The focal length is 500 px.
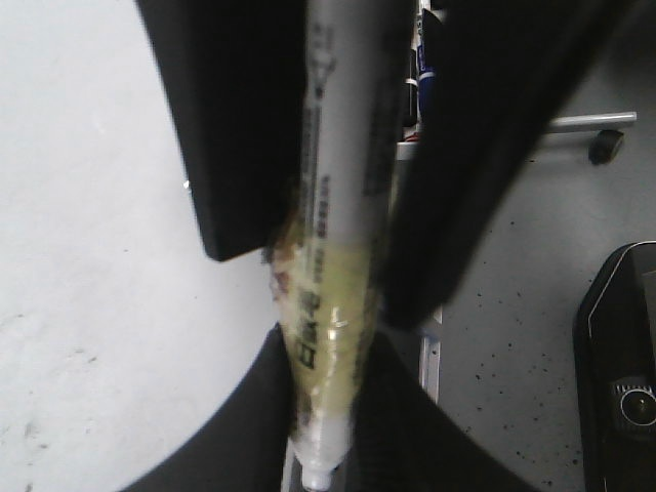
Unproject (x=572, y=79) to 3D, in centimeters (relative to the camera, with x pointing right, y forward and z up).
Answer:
(2.7, 5.7, 1.6)

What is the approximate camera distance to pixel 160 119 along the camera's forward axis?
18.9 centimetres

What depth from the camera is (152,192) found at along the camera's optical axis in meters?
0.181

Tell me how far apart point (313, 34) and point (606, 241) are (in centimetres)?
106.3

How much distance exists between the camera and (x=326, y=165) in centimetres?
7.3

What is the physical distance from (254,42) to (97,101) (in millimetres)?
133

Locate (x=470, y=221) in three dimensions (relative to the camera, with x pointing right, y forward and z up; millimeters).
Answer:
(19, 68, 1)

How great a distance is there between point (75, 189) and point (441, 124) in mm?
146

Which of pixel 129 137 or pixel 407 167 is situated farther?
pixel 129 137

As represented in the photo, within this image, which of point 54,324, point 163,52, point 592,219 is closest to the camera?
point 163,52

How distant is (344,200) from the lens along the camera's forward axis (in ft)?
0.248

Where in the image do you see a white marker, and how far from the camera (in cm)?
(334, 206), 7.6 cm

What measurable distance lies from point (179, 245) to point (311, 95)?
0.403 feet

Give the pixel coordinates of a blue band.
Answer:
(423,69)

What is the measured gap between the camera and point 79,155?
0.173m

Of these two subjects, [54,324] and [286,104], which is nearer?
[286,104]

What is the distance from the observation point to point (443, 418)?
7.9 cm

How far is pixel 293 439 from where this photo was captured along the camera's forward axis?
10.2 cm

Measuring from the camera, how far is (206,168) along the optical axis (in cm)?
7.6
